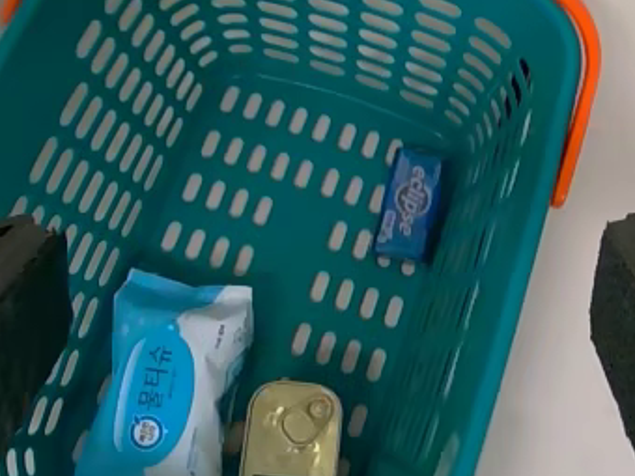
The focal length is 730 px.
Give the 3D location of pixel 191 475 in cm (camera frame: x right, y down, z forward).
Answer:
(-7.2, 13.6, 44.1)

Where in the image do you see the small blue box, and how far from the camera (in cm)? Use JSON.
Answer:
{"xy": [411, 206], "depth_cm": 49.6}

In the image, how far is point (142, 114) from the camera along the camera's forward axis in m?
0.462

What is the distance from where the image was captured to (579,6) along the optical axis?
33.4 cm

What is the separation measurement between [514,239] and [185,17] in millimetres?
267

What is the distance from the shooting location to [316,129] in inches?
21.16

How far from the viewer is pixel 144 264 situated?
521mm

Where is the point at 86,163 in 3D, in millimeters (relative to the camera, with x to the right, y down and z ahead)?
(-130, -43, 425)

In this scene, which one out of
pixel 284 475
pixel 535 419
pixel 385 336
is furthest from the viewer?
pixel 385 336

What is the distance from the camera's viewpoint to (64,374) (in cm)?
47.7

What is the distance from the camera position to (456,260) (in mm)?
417

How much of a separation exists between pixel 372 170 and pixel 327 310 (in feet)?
0.345

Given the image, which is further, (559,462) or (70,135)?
(70,135)

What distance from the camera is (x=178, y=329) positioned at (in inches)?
17.92

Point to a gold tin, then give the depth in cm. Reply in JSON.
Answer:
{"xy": [286, 471], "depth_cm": 44.3}

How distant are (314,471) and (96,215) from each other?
20.0 centimetres

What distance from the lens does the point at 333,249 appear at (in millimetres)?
517

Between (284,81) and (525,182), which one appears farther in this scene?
(284,81)

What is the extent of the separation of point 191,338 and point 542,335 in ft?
0.687

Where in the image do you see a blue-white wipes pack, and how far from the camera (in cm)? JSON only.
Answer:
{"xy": [163, 396], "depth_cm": 44.6}
